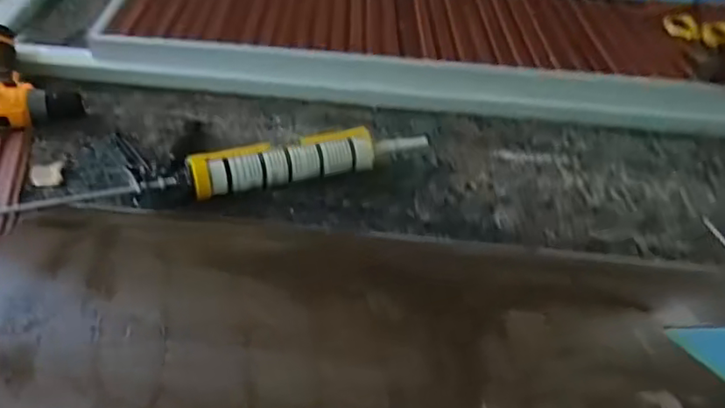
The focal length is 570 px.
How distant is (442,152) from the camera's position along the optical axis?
87.2cm

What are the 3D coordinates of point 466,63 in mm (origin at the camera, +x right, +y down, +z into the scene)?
(152, -216, 966)

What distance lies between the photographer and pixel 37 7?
110.3 cm

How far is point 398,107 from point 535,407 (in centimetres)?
57.1

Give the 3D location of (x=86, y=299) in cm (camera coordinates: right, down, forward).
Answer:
(-25.3, 8.7, 48.3)

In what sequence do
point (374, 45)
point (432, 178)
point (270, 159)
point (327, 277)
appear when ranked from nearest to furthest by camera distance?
point (327, 277), point (270, 159), point (432, 178), point (374, 45)

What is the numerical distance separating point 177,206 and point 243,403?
0.320 meters

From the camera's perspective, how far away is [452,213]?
0.773 metres

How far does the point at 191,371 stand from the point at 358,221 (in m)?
0.332

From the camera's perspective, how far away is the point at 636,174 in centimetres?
90.2

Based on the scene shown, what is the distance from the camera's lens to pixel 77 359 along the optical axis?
438mm

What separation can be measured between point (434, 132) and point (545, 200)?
189 mm

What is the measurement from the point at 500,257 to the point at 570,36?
2.144ft

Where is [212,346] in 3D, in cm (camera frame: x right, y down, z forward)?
(-13.1, 12.4, 47.4)

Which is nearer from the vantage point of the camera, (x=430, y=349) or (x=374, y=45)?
(x=430, y=349)

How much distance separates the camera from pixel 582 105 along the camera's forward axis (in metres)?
0.981

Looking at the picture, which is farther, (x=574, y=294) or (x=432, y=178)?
(x=432, y=178)

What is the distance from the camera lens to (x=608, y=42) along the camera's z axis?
3.773 ft

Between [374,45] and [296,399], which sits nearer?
[296,399]

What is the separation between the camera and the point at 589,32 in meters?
1.172

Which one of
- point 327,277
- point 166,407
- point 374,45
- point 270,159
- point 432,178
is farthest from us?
point 374,45

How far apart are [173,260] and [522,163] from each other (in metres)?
0.533

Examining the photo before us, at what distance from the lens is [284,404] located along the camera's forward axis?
445mm
